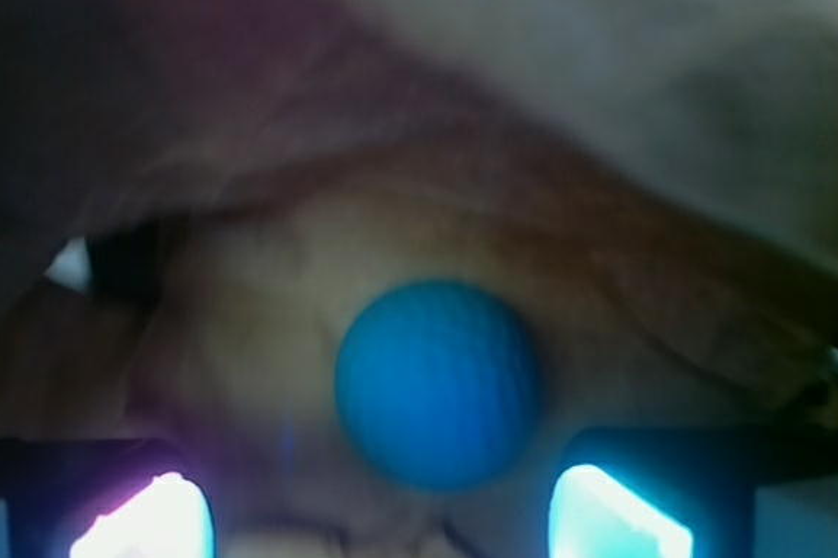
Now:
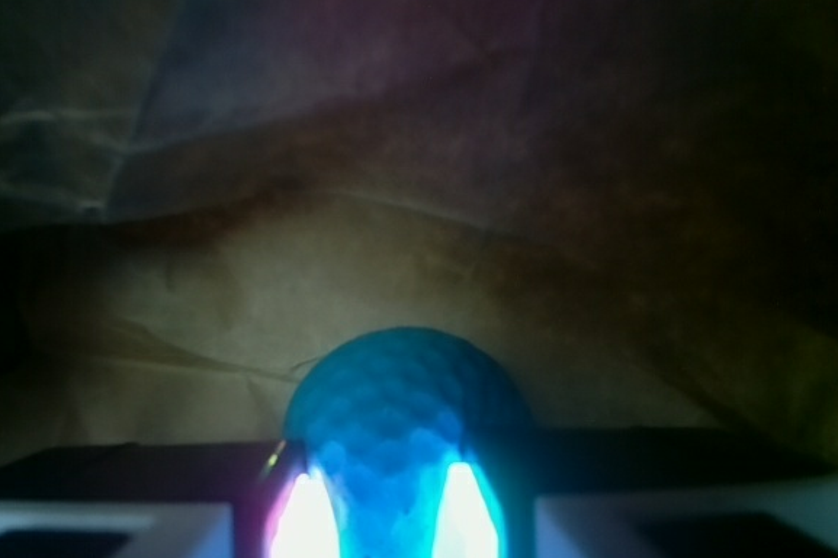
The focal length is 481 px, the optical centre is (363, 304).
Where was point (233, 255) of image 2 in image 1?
[301, 224]
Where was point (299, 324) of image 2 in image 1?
[350, 274]
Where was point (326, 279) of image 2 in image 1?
[368, 241]
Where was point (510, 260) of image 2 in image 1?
[504, 226]
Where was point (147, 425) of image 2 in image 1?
[246, 344]
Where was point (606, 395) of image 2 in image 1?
[572, 325]
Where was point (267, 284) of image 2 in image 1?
[326, 245]
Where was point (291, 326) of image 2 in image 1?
[344, 275]
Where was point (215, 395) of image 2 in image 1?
[292, 324]
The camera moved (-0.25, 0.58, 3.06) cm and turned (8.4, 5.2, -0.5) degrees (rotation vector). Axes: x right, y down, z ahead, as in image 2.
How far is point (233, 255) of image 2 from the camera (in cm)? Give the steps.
Match in image 1: (301, 224)
Lens distortion: small
With the camera's turn undone = (301, 224) rotated by (-8.4, -5.2, 0.5) degrees = (257, 294)
Shift in y = 294 - 255 = 39 px
Pixels from centre = 294 - 304 = -10 px
Depth = (focal length × move down - pixels from centre × move ahead) / shift = (481 × 0.58 - (-10) × 3.06) / 39 = (278.98 - (-30.6)) / 39 = 309.58 / 39 = 7.9 cm
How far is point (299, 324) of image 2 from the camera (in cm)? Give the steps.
Match in image 1: (350, 274)
Lens distortion: small
With the camera's turn undone = (350, 274) rotated by (-8.4, -5.2, 0.5) degrees = (306, 344)
Shift in y = 344 - 324 = 20 px
Pixels from centre = 344 - 304 = 40 px
Depth = (focal length × move down - pixels from centre × move ahead) / shift = (481 × 0.58 - 40 × 3.06) / 20 = (278.98 - 122.4) / 20 = 156.58 / 20 = 7.8 cm
